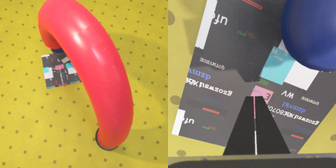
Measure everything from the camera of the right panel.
Of the book near (252,68) and the ball near (325,33), the one in front from the camera's view is the ball.
The camera sees the spot at pixel (329,103) at a depth of 14 cm.
Comparing the spot at pixel (318,151) with the spot at pixel (212,119), the nearer to the camera is the spot at pixel (212,119).
The spot at pixel (197,0) appears at a camera distance of 11 cm.
Measured in 3D, the distance from the book near (252,68) to the spot at pixel (208,8) is 5 cm.
distance from the spot at pixel (204,16) to the ball near (325,33) is roughly 8 cm
The distance between the lens and the spot at pixel (260,57) is 11 cm.
